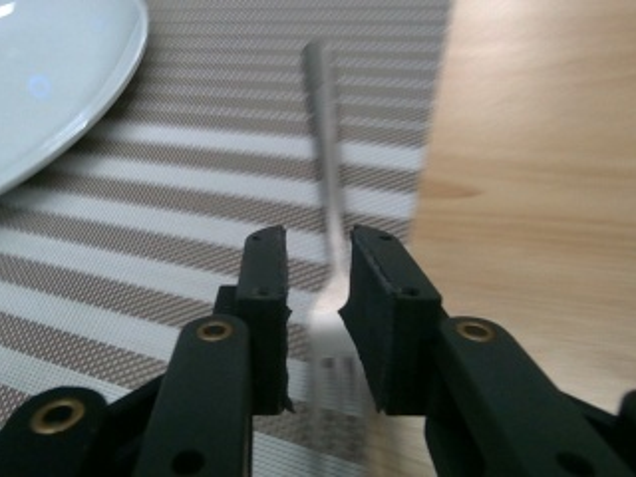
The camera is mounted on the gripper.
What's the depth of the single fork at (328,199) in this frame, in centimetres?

Maybe 15.9 cm.

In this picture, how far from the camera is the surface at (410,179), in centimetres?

Somewhere near 16.2 cm.

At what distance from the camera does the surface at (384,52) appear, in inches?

Approximately 8.0 in.

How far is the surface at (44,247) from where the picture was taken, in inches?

Roughly 6.6 in from the viewpoint.

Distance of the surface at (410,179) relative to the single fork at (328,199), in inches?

I'd say 1.2 in.

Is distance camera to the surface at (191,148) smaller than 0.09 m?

No

